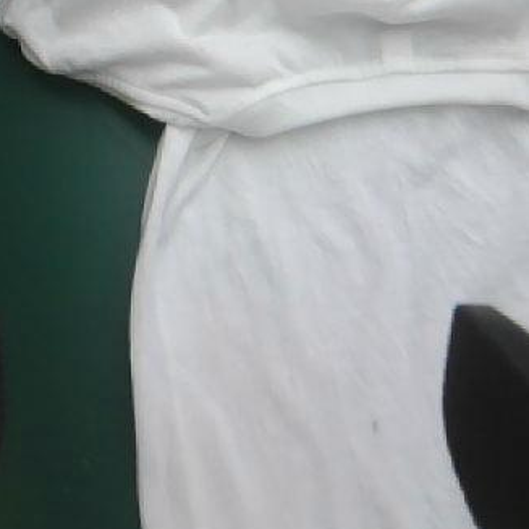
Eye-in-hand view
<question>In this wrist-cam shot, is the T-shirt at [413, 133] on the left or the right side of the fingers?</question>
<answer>Right, judging by the image.</answer>
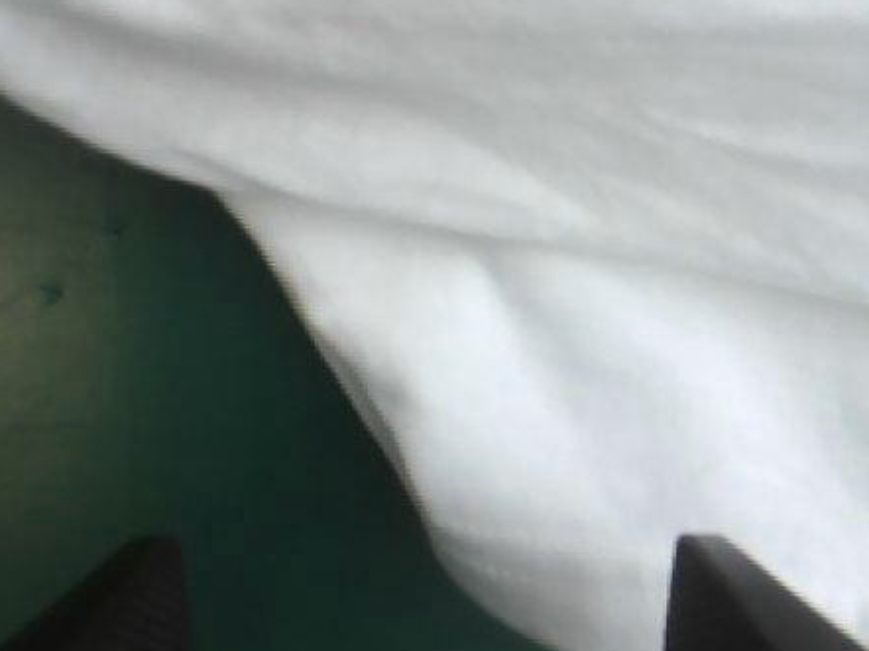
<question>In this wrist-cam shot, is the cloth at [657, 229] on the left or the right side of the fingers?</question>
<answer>Right, judging by the image.</answer>
